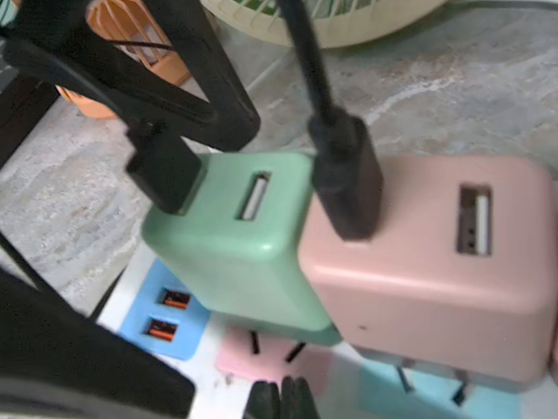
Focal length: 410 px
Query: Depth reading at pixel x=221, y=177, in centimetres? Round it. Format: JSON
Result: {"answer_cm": 10}
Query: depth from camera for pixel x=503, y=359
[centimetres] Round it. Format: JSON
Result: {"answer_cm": 8}
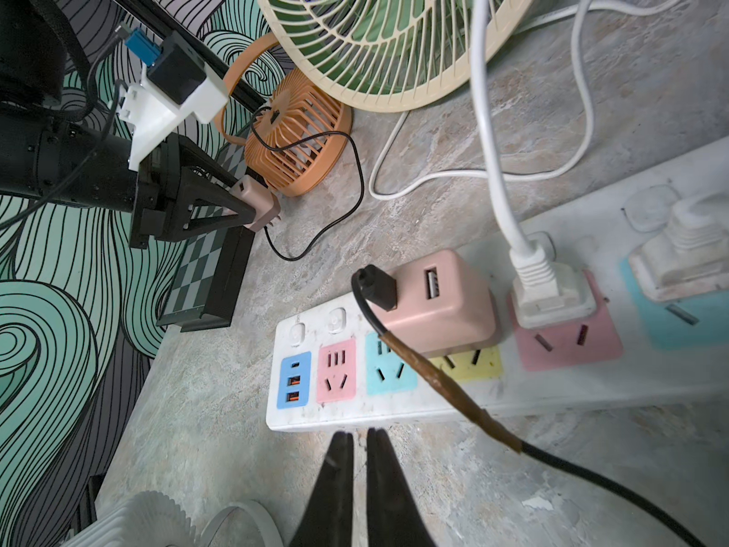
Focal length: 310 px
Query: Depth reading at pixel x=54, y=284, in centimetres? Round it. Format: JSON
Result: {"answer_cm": 47}
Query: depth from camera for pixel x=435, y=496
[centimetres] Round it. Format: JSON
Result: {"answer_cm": 17}
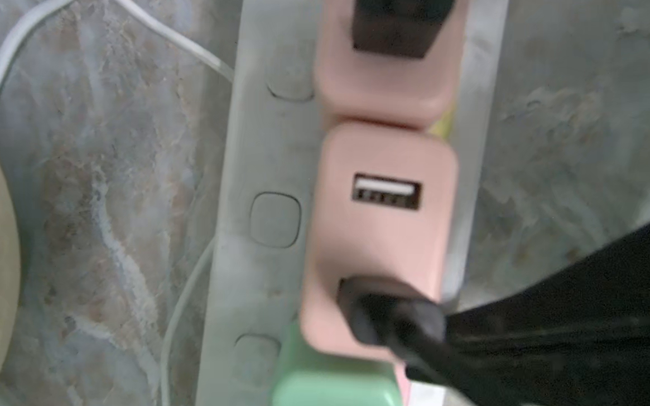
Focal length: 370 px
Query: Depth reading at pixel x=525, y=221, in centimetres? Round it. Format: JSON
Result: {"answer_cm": 14}
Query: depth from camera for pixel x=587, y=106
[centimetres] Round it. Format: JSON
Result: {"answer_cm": 13}
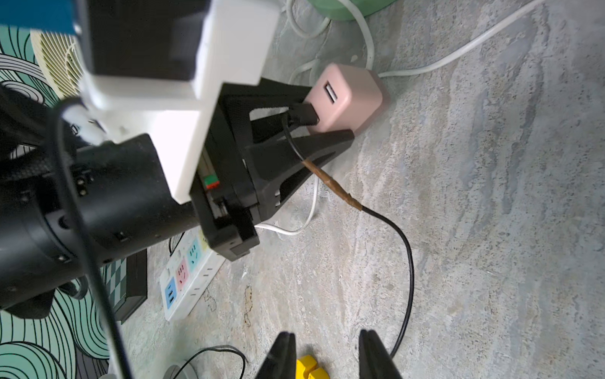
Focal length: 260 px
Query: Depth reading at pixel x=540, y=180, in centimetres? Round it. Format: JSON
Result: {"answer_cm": 16}
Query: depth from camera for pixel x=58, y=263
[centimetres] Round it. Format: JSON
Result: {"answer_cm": 13}
